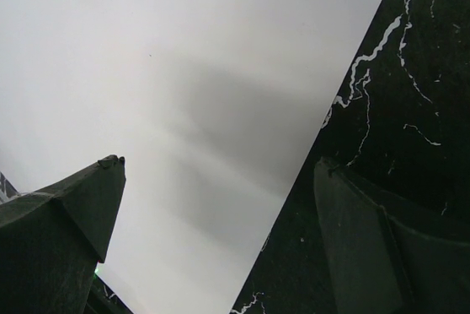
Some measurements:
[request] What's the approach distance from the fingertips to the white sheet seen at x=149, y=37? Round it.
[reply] Counting only the direction the gripper points, the white sheet seen at x=149, y=37 is ahead of the jaw tips by 8 cm.
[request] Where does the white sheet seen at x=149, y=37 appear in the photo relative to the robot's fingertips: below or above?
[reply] In the photo, the white sheet seen at x=149, y=37 is above the robot's fingertips.
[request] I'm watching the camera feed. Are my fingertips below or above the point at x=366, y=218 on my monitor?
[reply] The fingertips appear above the point at x=366, y=218 in the image.
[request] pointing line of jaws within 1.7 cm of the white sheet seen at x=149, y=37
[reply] no
